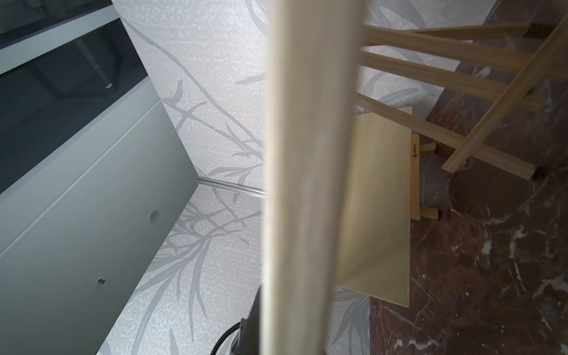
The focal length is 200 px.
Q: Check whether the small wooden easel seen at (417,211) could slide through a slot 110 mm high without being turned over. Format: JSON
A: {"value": true}
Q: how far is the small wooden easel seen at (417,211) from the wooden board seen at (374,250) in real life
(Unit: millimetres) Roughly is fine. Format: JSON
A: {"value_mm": 121}
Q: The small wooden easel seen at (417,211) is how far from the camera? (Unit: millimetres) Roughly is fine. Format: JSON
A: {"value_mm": 422}
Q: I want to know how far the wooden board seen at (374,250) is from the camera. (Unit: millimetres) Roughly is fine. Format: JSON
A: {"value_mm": 450}
